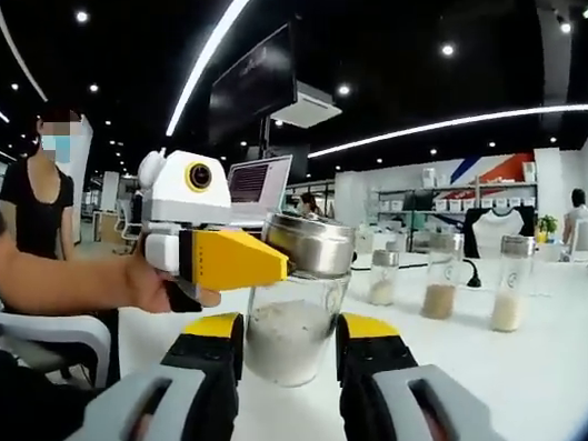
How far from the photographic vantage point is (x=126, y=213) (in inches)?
113.67

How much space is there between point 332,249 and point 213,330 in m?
0.06

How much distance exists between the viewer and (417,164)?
4954 millimetres

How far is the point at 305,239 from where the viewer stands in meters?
0.09

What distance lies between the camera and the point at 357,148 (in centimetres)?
507.7

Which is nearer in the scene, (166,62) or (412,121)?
(166,62)

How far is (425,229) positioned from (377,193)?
6.801 ft

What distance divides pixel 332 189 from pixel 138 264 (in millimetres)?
5898

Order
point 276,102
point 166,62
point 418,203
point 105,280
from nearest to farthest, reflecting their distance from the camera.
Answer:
1. point 105,280
2. point 276,102
3. point 166,62
4. point 418,203

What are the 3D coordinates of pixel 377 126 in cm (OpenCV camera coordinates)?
(163.5, -182.5, 412.1)

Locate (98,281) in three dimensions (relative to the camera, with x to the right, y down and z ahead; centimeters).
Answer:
(-19.2, 6.3, 16.6)

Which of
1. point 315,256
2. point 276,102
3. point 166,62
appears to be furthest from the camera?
point 166,62

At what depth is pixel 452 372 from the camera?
0.458ft

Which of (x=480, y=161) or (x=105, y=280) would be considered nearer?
(x=105, y=280)

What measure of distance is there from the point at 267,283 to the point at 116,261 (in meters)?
0.19

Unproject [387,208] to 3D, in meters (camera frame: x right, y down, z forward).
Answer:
(2.231, -0.277, 5.315)

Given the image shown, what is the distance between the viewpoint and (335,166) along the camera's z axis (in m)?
5.84

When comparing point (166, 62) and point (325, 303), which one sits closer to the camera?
point (325, 303)

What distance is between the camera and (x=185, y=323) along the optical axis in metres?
0.23

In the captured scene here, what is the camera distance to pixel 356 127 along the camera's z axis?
4.29m

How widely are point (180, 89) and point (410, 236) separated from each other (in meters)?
4.42

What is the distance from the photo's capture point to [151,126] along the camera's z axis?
4.14 metres

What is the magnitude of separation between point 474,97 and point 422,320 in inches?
159.12
